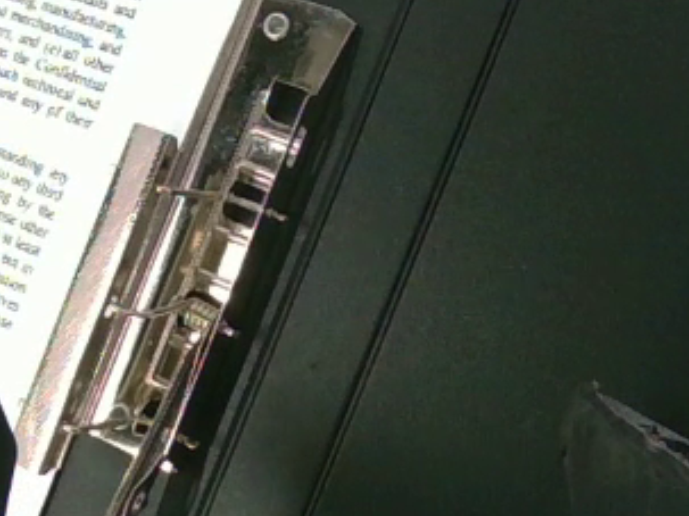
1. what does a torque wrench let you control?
how tightly a fastener is turned
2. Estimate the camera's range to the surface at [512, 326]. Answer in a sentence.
The distance between the lens and the surface at [512, 326] is 0.183 metres.
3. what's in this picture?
An open dark folder with a metal clip mechanism holding printed paper, seen close up from above.
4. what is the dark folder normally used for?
It's used to store loose papers and keep them together.
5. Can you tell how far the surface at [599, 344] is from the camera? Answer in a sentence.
From where the picture was taken, the surface at [599, 344] is about 0.179 metres away.
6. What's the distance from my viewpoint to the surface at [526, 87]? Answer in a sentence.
Seen from the camera, the surface at [526, 87] lies at a depth of 0.189 metres.
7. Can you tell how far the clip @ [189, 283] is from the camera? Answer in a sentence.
The camera sees the clip @ [189, 283] at a depth of 0.194 metres.
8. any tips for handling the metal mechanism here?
keep fingertips clear of the moving parts
